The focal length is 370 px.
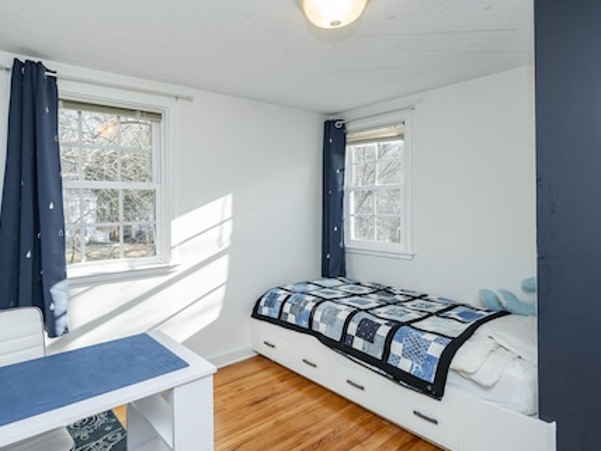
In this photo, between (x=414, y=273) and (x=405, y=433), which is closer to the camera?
(x=405, y=433)

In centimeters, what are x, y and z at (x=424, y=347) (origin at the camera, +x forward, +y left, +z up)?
(237, -71, -71)

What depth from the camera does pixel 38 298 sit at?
2196 mm

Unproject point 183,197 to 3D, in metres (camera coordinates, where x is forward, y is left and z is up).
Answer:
(2.92, 0.96, 0.23)

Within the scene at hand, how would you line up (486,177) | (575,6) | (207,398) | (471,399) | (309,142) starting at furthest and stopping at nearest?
(309,142), (486,177), (471,399), (575,6), (207,398)

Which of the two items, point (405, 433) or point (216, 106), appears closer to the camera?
point (405, 433)

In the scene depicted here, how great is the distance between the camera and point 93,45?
6.72 feet

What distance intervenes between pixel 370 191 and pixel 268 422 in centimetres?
231

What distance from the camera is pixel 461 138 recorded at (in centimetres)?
317

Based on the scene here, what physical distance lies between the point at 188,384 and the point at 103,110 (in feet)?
7.02

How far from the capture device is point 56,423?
1065mm

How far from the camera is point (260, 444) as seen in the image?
7.42ft

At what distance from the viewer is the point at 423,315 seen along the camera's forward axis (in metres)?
2.80

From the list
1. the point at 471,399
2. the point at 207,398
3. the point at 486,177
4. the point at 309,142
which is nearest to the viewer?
the point at 207,398

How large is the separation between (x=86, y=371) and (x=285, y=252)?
2482 mm

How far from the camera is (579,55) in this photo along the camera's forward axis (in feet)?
5.54

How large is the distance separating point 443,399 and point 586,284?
3.20 feet

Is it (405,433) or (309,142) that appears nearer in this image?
(405,433)

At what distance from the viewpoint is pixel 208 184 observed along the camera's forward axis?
10.1 feet

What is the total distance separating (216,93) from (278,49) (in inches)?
40.0

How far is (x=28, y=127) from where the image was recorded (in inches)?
81.9

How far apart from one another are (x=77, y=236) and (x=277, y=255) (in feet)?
5.88

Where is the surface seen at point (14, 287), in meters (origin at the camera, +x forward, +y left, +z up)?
(2.10, 1.76, -0.38)
